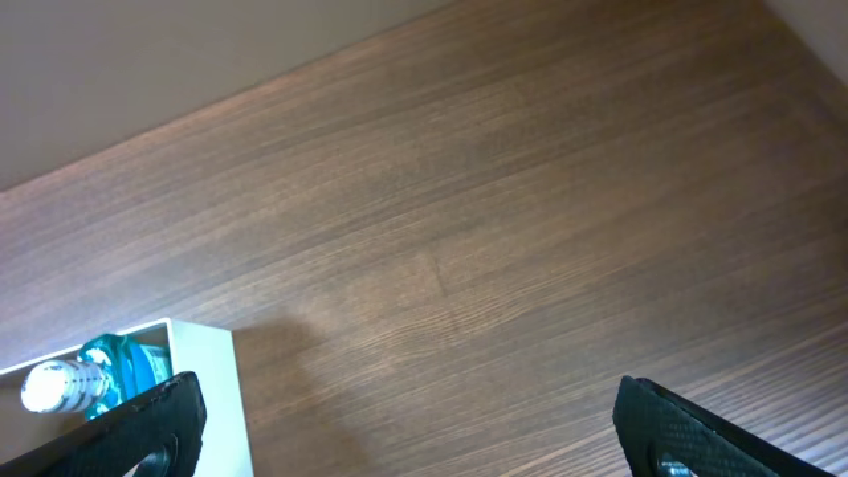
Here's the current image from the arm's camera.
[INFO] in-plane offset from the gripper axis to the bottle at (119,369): left: 22.0 cm / down: 14.5 cm
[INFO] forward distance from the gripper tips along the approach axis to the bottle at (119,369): 16.9 cm
